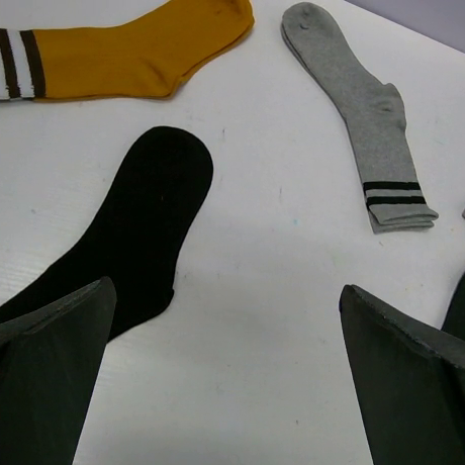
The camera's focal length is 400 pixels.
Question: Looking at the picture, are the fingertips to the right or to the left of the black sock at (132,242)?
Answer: right

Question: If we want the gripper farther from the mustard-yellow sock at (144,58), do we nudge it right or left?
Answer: right

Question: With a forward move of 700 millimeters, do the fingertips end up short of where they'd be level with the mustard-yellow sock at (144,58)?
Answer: no

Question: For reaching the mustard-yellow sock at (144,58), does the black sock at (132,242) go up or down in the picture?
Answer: up

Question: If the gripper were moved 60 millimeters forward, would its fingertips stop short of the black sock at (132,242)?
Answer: yes

